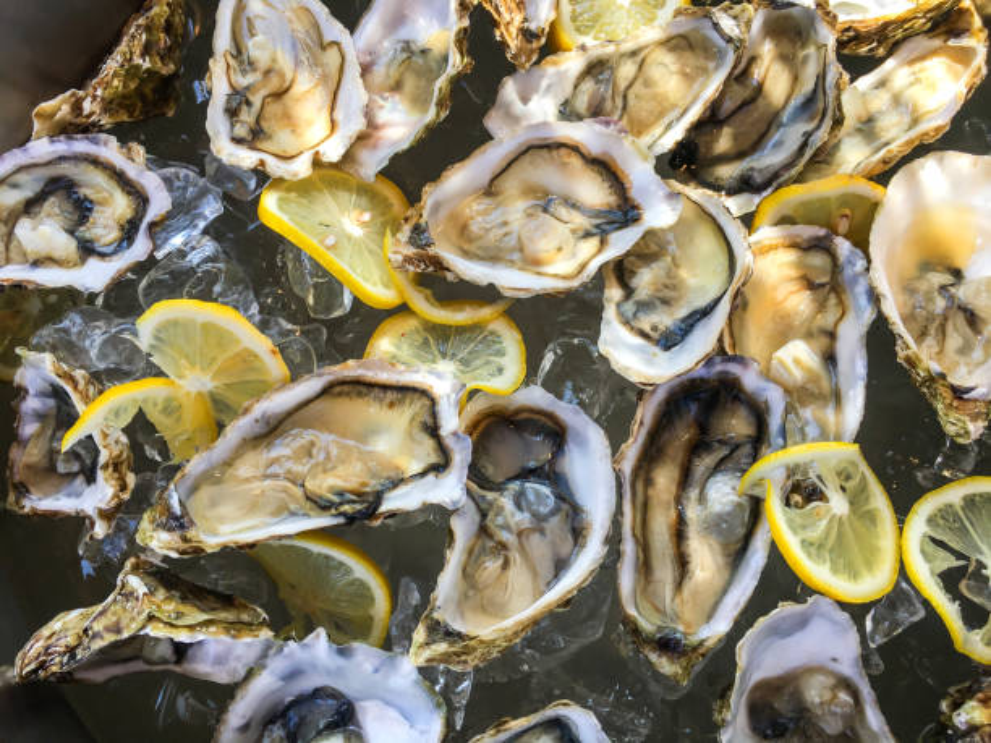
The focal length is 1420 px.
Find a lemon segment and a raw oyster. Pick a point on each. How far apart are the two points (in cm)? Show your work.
Lemon segment: pixel (455, 350), depth ≈ 45.9 cm
Raw oyster: pixel (319, 458), depth ≈ 44.7 cm
Offset in the image plane ≈ 5.5 cm
Depth offset = 45.9 − 44.7 = 1.2 cm
Total distance = √(offset in the image plane² + depth offset²) = √(5.5² + 1.2²) = 5.6 cm
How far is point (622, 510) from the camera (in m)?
0.45
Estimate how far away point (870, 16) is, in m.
0.48
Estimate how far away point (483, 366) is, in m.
0.45
